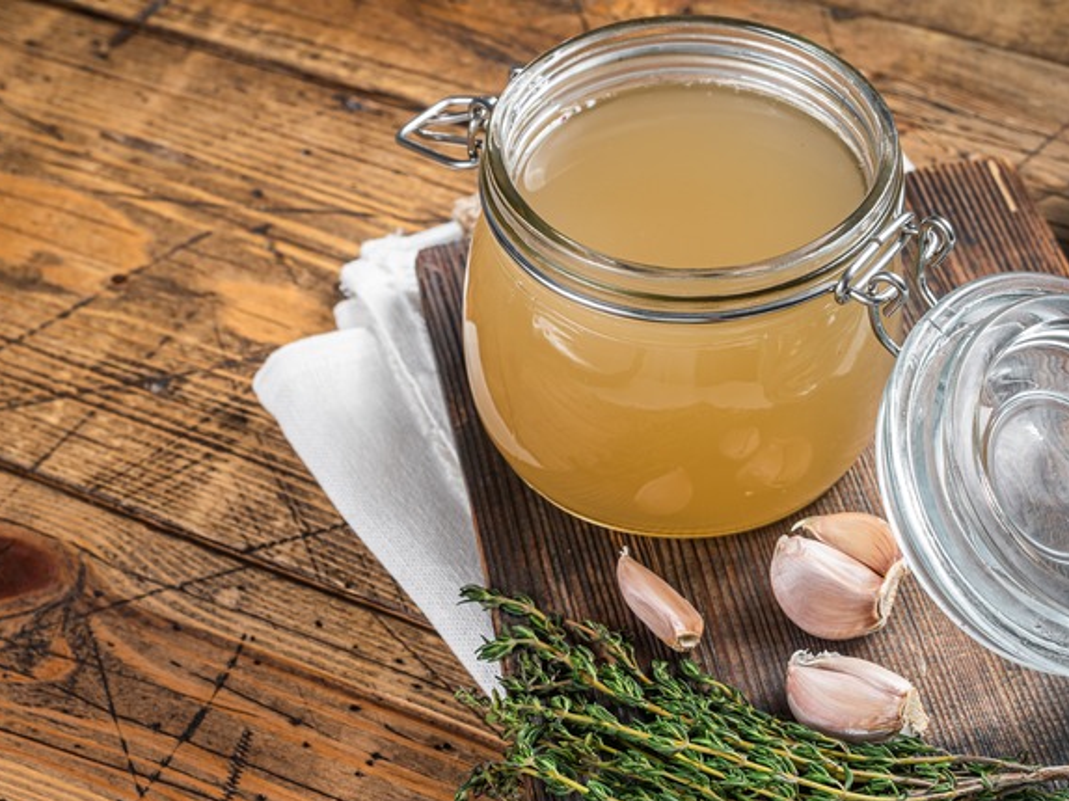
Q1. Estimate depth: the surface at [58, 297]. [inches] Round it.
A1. ~26 in

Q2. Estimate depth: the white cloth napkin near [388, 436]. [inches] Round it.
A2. ~24 in

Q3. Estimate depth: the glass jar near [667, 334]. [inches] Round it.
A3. ~19 in

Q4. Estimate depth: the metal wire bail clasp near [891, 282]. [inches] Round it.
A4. ~19 in

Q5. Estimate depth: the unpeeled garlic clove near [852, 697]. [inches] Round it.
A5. ~20 in

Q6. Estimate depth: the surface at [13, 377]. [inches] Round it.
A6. ~25 in

